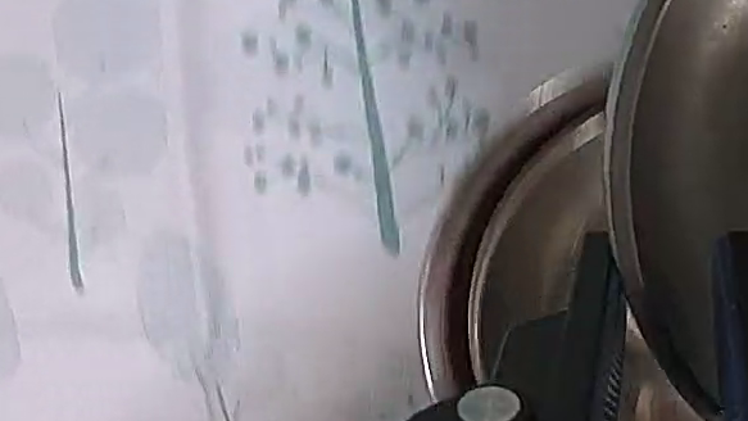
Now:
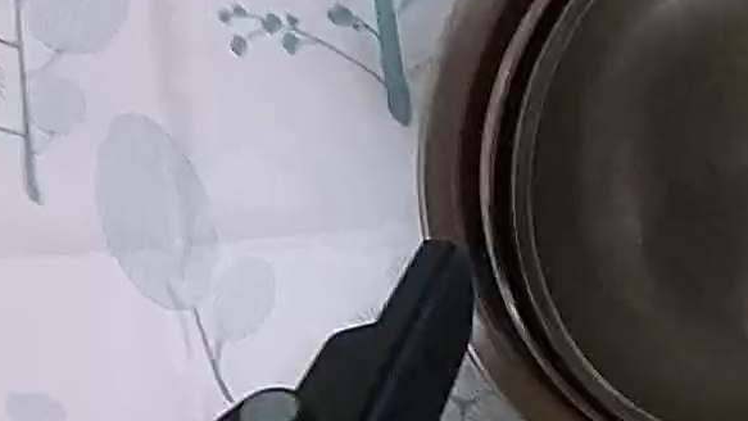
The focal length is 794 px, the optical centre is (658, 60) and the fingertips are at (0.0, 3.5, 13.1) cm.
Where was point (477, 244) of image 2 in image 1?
[462, 359]
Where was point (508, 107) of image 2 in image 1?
[492, 255]
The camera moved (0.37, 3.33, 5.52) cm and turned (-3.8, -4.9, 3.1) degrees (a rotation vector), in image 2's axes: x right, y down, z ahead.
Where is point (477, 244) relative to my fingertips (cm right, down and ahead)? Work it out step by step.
In image 1: (462, 359)
Lens distortion: too large to triangulate
Depth by eye ≈ 13.8 cm
Right of the camera ≈ -3.3 cm
Down from the camera ≈ 3.3 cm
Offset = (right, down, depth) - fingertips = (-3.3, 3.3, 13.8) - (0.0, 3.5, 13.1) = (-3.3, -0.2, 0.7) cm
Would the fingertips close on that exact spot? maybe
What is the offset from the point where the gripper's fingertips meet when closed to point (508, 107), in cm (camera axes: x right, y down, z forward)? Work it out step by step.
In image 1: (492, 255)
Lens distortion: too large to triangulate
Depth by eye ≈ 13.8 cm
Right of the camera = (x - centre x) · depth / focal length = (508 - 658) · 13.8 / 794 = -2.6 cm
Down from the camera = (y - centre y) · depth / focal length = (107 - 60) · 13.8 / 794 = 0.8 cm
Offset = (right, down, depth) - fingertips = (-2.6, 0.8, 13.8) - (0.0, 3.5, 13.1) = (-2.6, -2.7, 0.7) cm
Would the fingertips close on that exact spot? no
